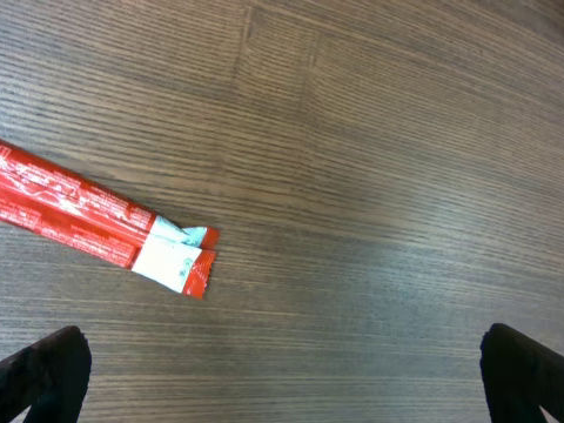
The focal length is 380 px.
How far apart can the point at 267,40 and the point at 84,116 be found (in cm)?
9.3

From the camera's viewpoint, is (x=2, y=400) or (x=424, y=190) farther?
(x=424, y=190)

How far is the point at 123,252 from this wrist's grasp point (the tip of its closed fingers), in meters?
0.100

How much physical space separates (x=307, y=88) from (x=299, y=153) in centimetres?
3.4

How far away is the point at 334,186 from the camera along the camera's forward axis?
20.6 centimetres

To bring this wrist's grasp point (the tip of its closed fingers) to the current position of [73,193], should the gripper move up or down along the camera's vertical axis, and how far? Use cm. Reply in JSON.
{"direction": "up", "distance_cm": 4.1}

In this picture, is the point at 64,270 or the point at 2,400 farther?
the point at 64,270

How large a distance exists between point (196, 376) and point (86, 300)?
0.064m

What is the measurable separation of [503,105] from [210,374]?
0.787 feet

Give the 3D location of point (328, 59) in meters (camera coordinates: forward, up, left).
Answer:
(0.201, 0.080, -0.025)

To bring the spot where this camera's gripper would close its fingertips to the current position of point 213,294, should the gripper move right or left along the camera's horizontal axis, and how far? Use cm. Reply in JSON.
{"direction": "left", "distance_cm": 3.4}

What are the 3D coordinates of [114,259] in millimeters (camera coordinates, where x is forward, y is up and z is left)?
(166, -21, 72)

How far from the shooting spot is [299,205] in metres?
0.201

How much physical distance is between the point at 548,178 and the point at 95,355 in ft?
0.978

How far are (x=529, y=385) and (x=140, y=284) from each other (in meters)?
0.154

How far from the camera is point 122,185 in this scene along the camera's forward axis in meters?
0.172

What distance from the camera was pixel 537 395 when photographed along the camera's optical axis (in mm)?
72

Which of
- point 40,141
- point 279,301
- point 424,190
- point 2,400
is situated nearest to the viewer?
point 2,400

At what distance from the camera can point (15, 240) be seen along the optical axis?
0.159 meters

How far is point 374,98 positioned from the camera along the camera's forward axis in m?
0.211

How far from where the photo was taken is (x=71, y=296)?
0.168m

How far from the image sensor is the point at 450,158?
232 millimetres

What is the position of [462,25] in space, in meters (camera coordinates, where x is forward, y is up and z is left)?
(0.229, 0.113, -0.110)

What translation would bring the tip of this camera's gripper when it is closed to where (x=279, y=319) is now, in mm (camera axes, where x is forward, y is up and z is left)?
(106, -23, 2)

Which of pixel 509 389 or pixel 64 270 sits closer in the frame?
pixel 509 389

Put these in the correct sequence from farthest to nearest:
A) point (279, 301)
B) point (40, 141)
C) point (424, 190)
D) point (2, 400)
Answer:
point (424, 190) > point (279, 301) > point (40, 141) > point (2, 400)

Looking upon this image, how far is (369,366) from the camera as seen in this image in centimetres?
22.2
